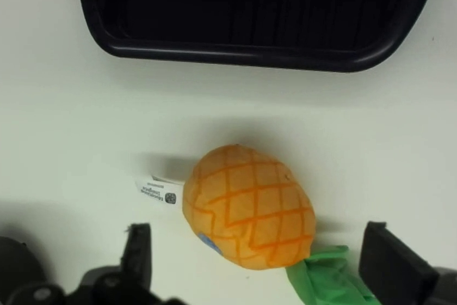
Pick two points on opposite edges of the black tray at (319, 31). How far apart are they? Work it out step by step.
Physical size ≈ 23.7 cm
Edge pixels: (91, 32), (408, 32)
Apparent size = 408 - 91 = 317 px
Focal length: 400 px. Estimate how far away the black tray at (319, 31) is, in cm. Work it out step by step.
Depth = focal length * physical size / apparent size = 400 * 23.7 / 317 = 29.9 cm
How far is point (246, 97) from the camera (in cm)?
32.8
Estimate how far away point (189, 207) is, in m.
0.284
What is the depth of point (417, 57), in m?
0.286
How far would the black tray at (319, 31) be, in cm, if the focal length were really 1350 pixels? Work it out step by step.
Depth = focal length * physical size / apparent size = 1350 * 23.7 / 317 = 100.9 cm
